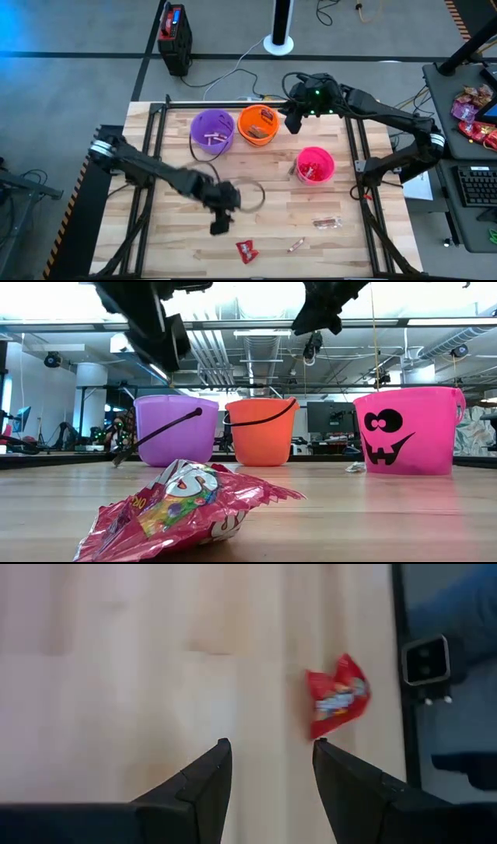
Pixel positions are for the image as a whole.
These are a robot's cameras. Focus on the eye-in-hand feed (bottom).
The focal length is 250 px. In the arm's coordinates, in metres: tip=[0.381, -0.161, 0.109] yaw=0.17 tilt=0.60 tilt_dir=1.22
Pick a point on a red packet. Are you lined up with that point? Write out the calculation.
Red packet: pixel (336, 704)
Where the gripper would land if lowered straight down: (221, 749)
Gap right in the image: about 0.105 m
Gap up in the image: about 0.041 m
Image right, in the arm's axes = (cos(yaw), sin(yaw)) = (cos(0.17), sin(0.17)) = (0.986, 0.169)
Image up, in the arm's axes = (-sin(yaw), cos(yaw)) = (-0.169, 0.986)
Move = gap right * image right + gap up * image up = 0.105 * (0.986, 0.169) + 0.041 * (-0.169, 0.986) = (0.097, 0.058) m
Target = tip + move = (0.381, -0.161) + (0.097, 0.058) = (0.478, -0.103) m
Length of the move = sqrt(0.097^2 + 0.058^2) = 0.113 m
Lined up (within 0.02 m)? 0.113 >= 0.02, so no
